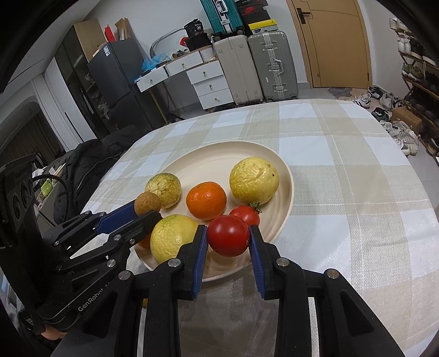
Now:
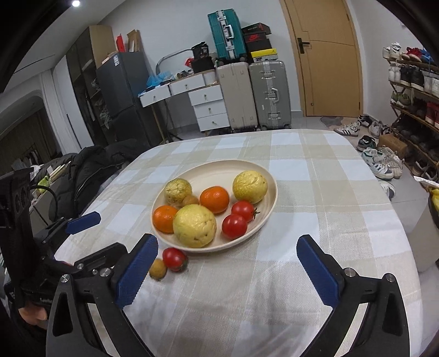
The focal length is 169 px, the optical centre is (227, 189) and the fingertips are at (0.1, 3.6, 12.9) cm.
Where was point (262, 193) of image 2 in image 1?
[272, 191]
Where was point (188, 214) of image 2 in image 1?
[164, 232]
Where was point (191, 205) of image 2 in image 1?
[170, 217]
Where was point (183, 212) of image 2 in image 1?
[159, 229]
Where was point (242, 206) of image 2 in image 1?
[242, 214]
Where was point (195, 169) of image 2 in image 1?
[186, 156]
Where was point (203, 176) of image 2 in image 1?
[195, 165]
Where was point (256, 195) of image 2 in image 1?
[263, 195]
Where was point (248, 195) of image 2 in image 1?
[252, 196]
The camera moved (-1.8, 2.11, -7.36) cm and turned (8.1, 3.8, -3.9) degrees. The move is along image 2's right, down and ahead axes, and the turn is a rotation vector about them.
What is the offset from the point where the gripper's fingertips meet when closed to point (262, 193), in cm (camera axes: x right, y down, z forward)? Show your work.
In image 1: (272, 191)
Lens distortion: small
With the camera's turn undone = (272, 191) rotated by (-8.1, -3.8, 3.9) degrees = (260, 218)
Parallax in y = 218 - 193 = 25 px
Pixels from centre = 218 - 189 = 29 px
Depth = (focal length * move down - pixels from centre * move ahead) / parallax = (169 * 2.11 - 29 * (-7.36)) / 25 = (356.59 - (-213.44)) / 25 = 570.03 / 25 = 22.8 cm
Right of the camera: about 4.9 cm
Down from the camera: about 0.5 cm
From the fingertips = (right, down, depth) - fingertips = (4.9, 0.5, 22.8) - (0.1, 3.6, 12.9) = (4.8, -3.1, 9.9) cm
If I closed now, would that point be between the fingertips? no
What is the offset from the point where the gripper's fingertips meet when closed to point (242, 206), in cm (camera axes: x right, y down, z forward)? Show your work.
In image 1: (242, 214)
Lens distortion: small
With the camera's turn undone = (242, 214) rotated by (-8.1, -3.8, 3.9) degrees = (228, 240)
Parallax in y = 240 - 206 = 34 px
Pixels from centre = 240 - 189 = 51 px
Depth = (focal length * move down - pixels from centre * move ahead) / parallax = (169 * 2.11 - 51 * (-7.36)) / 34 = (356.59 - (-375.36)) / 34 = 731.95 / 34 = 21.5 cm
Right of the camera = (x - centre x) * depth / focal length = (242 - 227) * 21.5 / 169 = 1.9 cm
Down from the camera = (y - centre y) * depth / focal length = (206 - 189) * 21.5 / 169 = 2.2 cm
From the fingertips = (right, down, depth) - fingertips = (1.9, 2.2, 21.5) - (0.1, 3.6, 12.9) = (1.8, -1.4, 8.6) cm
If I closed now, would that point be between the fingertips? no
